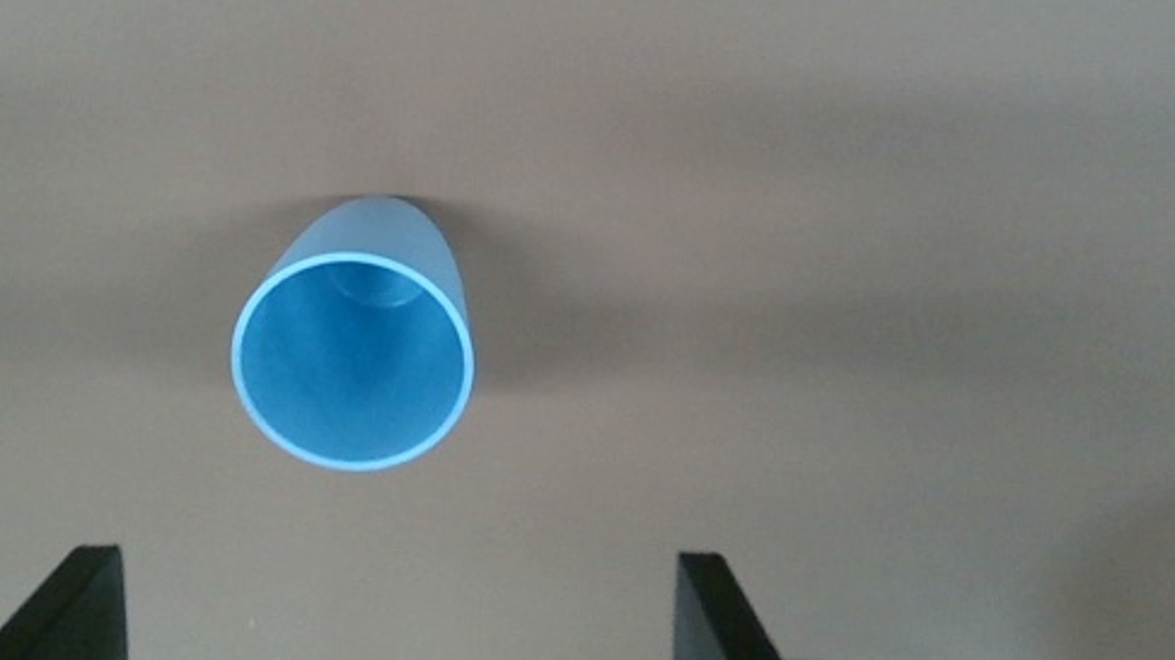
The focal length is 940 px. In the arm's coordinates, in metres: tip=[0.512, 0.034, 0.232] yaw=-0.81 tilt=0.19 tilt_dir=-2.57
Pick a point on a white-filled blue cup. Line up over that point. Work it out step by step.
White-filled blue cup: at (354, 356)
Where the gripper would land: (450, 273)
Offset right in the image ≈ -0.042 m
Offset up in the image ≈ -0.054 m
Image right, in the arm's axes = (cos(yaw), sin(yaw)) = (cos(-0.81), sin(-0.81)) = (0.689, -0.724)
Image up, in the arm's axes = (-sin(yaw), cos(yaw)) = (0.724, 0.689)
Move = offset right × image right + offset up × image up = -0.042 × (0.689, -0.724) + (-0.054) × (0.724, 0.689) = (-0.068, -0.007) m
Target = tip + move = (0.512, 0.034) + (-0.068, -0.007) = (0.444, 0.027) m
Distance to move = √((-0.068)² + (-0.007)²) = 0.068 m
Lined up before the move (within 0.02 m)? 0.068 ≥ 0.02, so no
